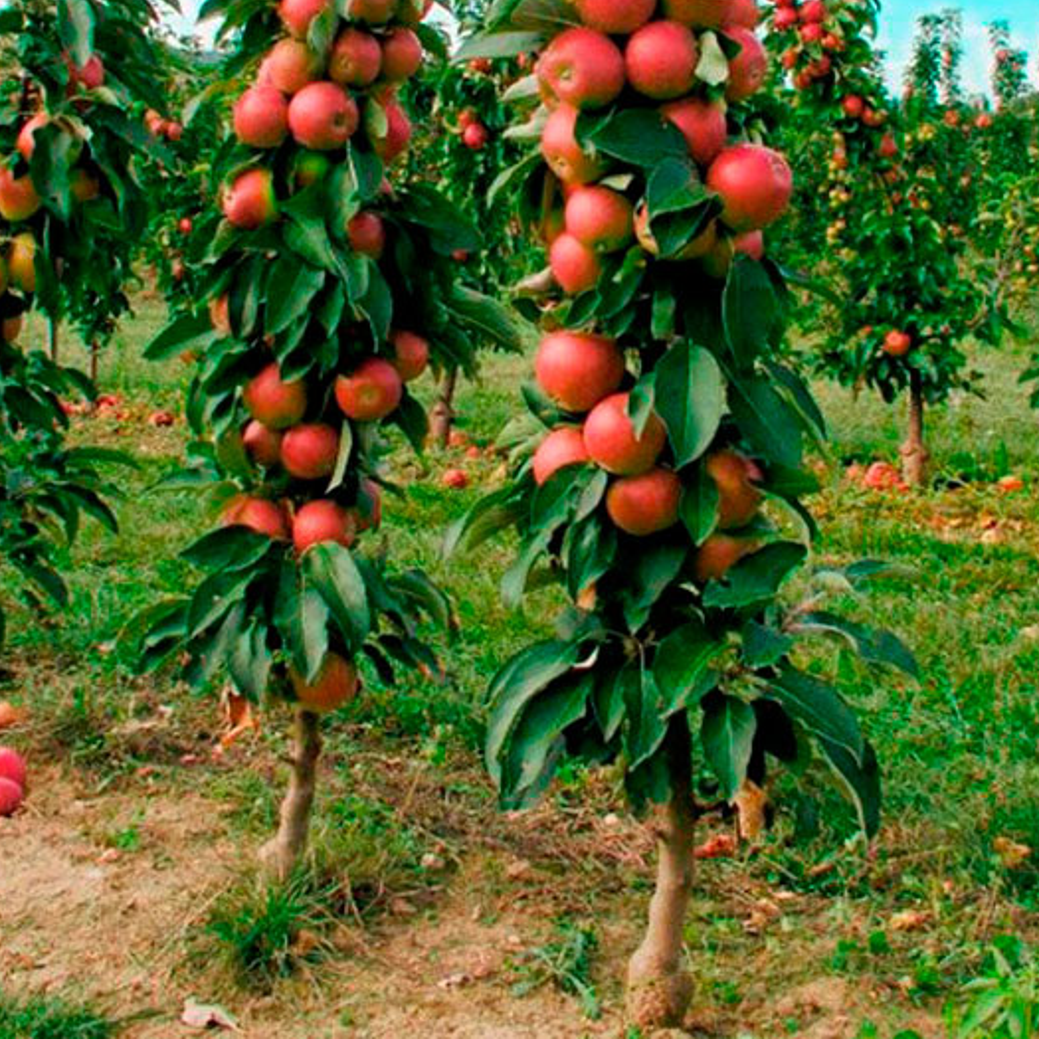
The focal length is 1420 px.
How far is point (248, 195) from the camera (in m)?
2.814
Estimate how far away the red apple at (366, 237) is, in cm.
281.4
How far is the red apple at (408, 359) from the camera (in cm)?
291.6
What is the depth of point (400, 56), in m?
2.799
